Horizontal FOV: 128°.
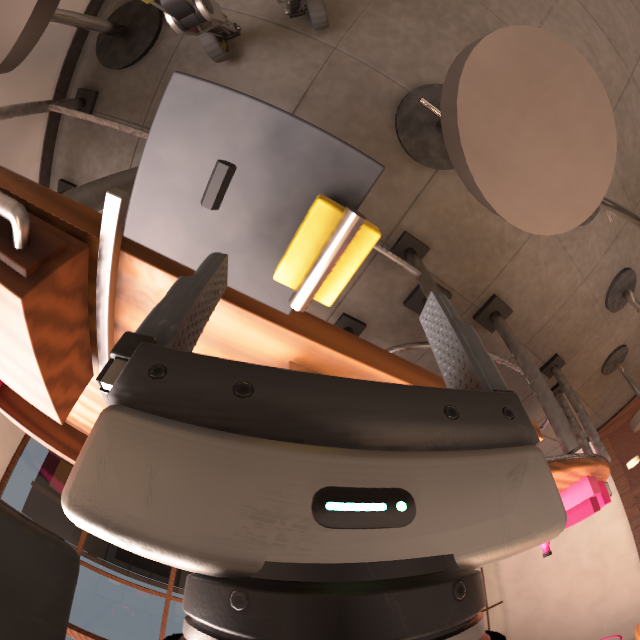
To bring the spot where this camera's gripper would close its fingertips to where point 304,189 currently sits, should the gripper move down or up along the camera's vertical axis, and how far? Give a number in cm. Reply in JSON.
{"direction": "up", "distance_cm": 5.7}

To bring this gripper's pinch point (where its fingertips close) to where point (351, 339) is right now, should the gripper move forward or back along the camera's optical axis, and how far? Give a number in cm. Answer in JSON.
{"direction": "forward", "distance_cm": 17.0}

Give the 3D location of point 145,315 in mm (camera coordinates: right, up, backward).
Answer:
(-190, 5, -271)

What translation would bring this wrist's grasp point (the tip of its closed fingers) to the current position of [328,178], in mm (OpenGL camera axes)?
(-1, 62, 5)

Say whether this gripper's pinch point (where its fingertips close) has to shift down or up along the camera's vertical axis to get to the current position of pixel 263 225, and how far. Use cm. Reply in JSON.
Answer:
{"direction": "up", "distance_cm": 4.0}

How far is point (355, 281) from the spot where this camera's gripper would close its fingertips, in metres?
1.18

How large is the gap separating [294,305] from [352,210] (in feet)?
0.20

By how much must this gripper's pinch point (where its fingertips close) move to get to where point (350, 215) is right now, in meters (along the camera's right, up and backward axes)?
(0.009, 0.033, 0.021)

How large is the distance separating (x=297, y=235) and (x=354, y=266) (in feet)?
0.12

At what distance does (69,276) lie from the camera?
189 millimetres

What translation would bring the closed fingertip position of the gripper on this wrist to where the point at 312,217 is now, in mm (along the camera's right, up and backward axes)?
(-9, 36, 9)

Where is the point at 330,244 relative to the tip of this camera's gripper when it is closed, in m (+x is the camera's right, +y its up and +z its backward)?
(0.000, 0.020, 0.011)

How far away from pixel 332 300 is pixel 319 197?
62 mm

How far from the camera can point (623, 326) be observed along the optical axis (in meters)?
1.39

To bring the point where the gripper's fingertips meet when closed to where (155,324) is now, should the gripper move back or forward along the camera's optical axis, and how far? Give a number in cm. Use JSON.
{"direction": "back", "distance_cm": 6.5}

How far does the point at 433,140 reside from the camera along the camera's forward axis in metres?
0.89

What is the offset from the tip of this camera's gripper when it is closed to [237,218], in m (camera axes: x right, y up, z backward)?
(-0.056, 0.044, -0.010)

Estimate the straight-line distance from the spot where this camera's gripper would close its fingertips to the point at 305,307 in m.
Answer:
0.02

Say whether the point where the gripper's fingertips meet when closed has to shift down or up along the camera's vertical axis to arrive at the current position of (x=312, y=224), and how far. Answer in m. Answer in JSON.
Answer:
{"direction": "up", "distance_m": 0.033}

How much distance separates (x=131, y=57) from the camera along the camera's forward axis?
63.6 cm
